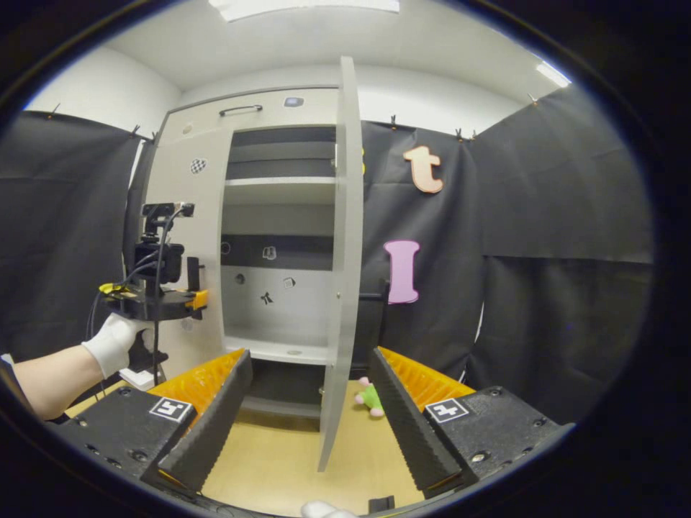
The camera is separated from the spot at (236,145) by 136 millimeters.
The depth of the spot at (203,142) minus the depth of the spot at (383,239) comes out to -163 millimeters.
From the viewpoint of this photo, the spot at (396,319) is 281 millimeters away.
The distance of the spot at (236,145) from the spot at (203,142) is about 29 millimeters.
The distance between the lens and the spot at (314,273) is 216 millimeters.
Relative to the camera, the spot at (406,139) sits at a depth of 276 millimeters.
